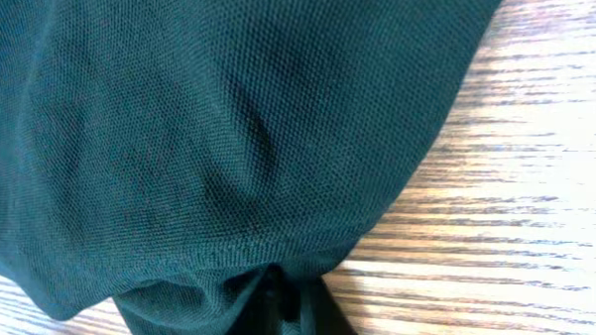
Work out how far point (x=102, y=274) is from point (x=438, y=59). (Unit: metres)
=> 0.119 metres
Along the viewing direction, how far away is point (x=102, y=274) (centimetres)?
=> 10.8 centimetres
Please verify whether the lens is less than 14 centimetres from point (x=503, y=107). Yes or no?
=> yes
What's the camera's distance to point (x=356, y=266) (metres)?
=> 0.101 metres
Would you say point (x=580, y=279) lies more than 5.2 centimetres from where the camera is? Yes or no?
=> yes
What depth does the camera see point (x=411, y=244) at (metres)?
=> 0.091 metres
